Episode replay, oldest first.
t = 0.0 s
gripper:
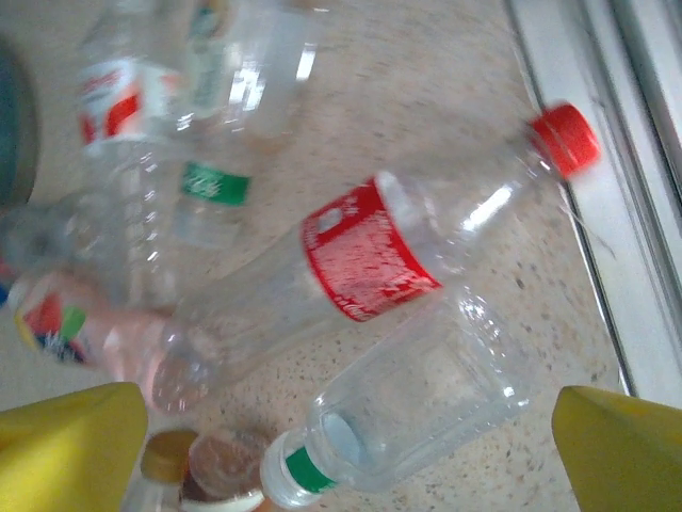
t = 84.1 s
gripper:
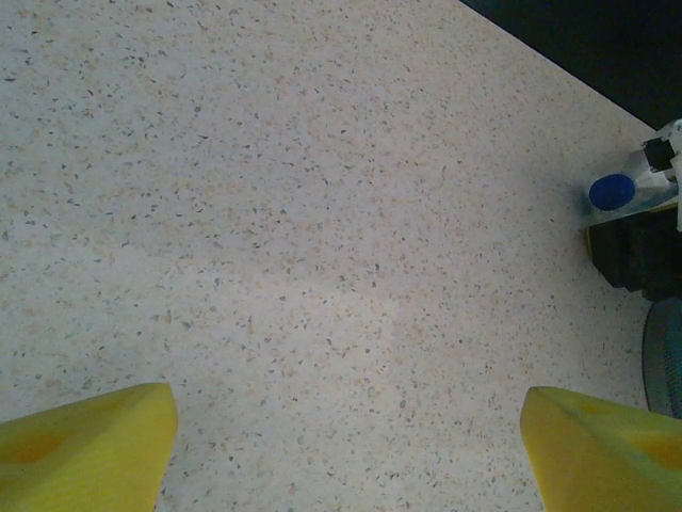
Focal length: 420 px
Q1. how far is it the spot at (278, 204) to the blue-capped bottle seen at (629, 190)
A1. Approximately 317 mm.

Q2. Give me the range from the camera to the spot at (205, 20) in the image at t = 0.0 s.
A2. That's 213 mm.

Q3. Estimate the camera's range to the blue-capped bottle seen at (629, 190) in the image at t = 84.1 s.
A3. That's 362 mm.

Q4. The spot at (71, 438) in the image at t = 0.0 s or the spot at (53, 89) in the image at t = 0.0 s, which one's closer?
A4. The spot at (71, 438) in the image at t = 0.0 s, I think.

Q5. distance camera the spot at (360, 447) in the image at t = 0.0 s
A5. Estimated at 198 mm.

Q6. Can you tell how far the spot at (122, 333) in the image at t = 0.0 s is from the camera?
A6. It's roughly 265 mm from the lens.

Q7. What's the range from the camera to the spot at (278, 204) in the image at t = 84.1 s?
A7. Around 239 mm.

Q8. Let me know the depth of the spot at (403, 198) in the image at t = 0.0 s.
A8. I'd estimate 178 mm.

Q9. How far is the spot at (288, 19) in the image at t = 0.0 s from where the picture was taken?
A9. Roughly 228 mm.

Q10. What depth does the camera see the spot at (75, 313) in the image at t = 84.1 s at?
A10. Estimated at 179 mm.

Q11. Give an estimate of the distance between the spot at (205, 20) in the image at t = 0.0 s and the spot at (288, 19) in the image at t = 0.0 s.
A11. Approximately 45 mm.

